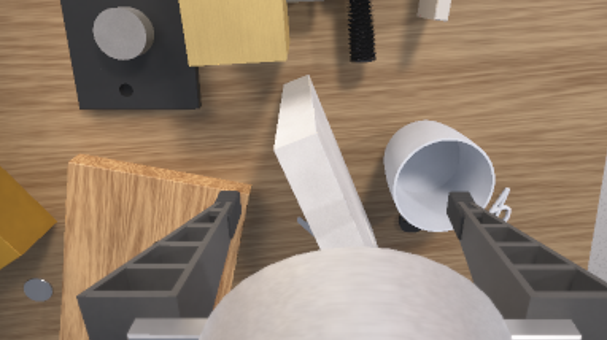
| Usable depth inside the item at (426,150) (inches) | 2 |
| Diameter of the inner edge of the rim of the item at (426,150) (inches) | 3 |
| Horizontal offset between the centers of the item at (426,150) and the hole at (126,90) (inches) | 9 |
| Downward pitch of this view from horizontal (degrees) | 67 |
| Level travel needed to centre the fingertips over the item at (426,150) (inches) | 4 |
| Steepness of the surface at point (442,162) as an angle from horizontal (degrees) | 0 |
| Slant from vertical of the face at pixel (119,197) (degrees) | 90 |
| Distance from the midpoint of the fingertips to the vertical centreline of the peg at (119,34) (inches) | 6 |
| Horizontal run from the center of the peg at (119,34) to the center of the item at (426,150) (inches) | 9 |
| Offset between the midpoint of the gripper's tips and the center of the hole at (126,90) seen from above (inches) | 6 |
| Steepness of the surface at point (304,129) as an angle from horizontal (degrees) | 89 |
